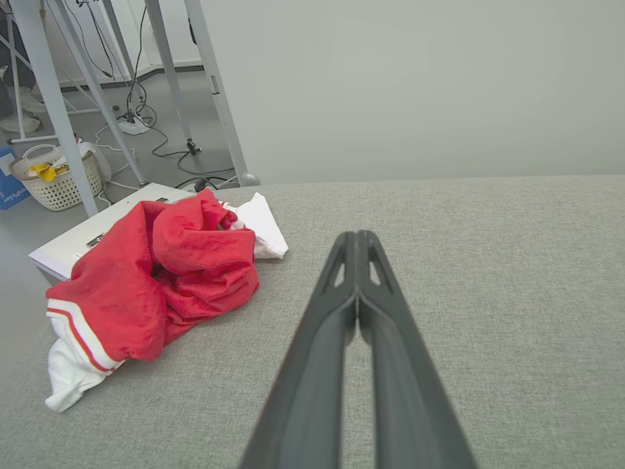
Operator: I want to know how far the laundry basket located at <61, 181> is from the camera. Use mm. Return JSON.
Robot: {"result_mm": 1095}
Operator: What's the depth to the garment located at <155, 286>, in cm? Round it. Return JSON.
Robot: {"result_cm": 26}
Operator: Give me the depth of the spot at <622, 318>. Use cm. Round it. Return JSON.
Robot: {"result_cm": 22}
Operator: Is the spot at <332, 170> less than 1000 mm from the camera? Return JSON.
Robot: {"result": true}
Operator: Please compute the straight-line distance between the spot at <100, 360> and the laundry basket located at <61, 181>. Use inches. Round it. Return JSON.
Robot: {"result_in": 43}
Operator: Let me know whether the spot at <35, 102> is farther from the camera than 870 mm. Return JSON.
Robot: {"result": true}
